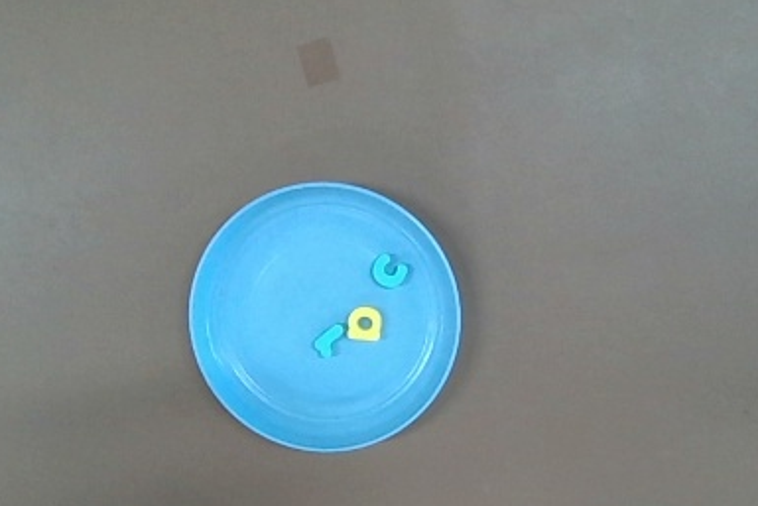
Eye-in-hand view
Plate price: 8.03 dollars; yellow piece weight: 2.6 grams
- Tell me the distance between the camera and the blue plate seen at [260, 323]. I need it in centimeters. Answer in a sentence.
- I'd estimate 57.4 cm.
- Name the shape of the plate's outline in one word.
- Round
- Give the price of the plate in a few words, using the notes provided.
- 8.03 dollars
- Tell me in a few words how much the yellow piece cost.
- Can't tell from the photo
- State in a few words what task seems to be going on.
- Sorting small letters onto a plate
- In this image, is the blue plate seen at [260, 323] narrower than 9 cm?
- no
